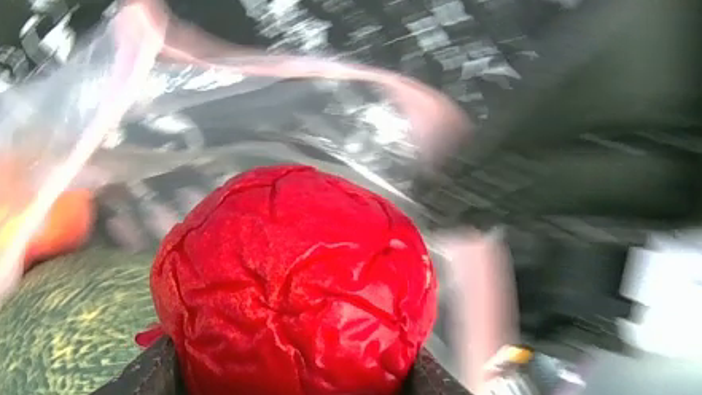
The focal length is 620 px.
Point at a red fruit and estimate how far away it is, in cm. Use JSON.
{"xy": [293, 284], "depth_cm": 11.3}
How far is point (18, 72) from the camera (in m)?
0.392
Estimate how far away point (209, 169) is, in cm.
43.7
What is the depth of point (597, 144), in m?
0.147
